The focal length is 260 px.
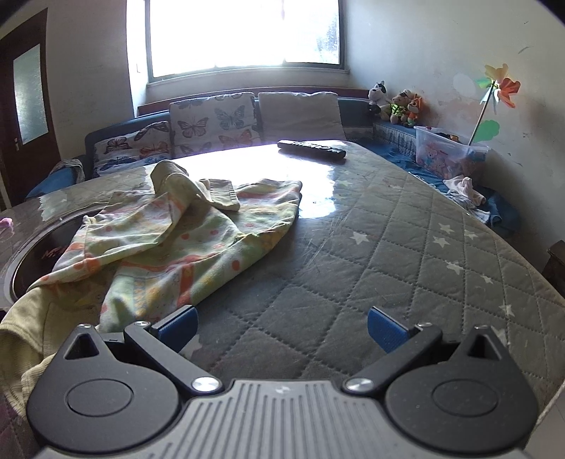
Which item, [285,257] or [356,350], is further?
[285,257]

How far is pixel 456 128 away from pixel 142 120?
85.92 inches

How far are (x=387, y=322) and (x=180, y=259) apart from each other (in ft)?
0.640

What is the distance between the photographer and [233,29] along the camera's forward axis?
78.67 inches

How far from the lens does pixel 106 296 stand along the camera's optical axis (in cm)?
16.3

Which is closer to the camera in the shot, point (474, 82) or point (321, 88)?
point (474, 82)

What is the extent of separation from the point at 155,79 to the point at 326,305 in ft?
9.332

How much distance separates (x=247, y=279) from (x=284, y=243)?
0.218ft

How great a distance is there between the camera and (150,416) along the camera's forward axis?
0.041 metres

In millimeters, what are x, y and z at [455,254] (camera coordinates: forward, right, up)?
(256, 201, -11)

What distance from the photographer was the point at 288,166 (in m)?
0.499

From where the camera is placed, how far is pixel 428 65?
133.5 cm

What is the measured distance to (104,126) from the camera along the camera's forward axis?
1591mm

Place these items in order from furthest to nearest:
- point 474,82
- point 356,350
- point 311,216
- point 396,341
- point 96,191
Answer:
1. point 474,82
2. point 96,191
3. point 311,216
4. point 356,350
5. point 396,341

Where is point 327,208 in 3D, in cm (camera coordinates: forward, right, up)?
(34.6, 6.1, 4.8)

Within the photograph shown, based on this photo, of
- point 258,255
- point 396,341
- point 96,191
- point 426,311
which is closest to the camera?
point 396,341

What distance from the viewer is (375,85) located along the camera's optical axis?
2.023 meters

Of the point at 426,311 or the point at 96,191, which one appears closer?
the point at 426,311

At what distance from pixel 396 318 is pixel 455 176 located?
1.444m

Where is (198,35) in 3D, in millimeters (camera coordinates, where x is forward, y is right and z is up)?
(1949, -849, 2140)

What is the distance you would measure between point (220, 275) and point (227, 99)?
1.745 meters

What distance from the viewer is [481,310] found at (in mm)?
187

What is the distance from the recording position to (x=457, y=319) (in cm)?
18.4
